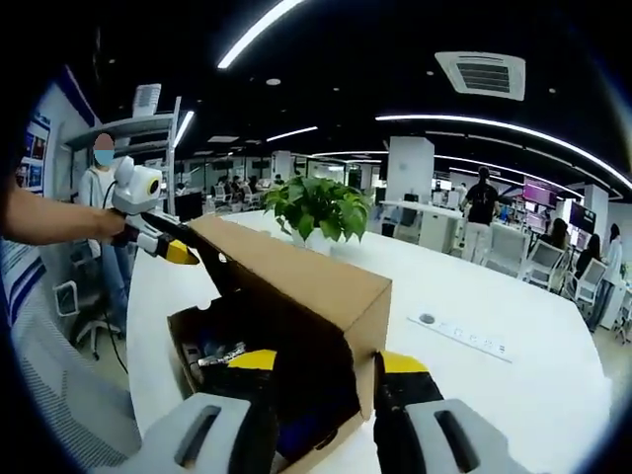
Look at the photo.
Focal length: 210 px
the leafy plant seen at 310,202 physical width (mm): 155
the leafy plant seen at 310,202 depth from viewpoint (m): 0.63
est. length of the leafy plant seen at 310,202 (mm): 355
